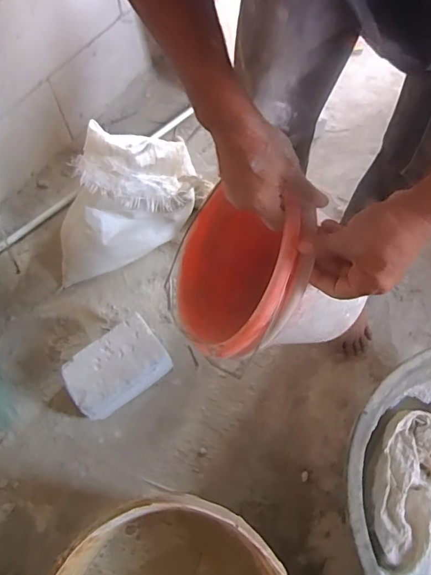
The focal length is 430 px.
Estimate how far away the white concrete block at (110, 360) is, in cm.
87.9
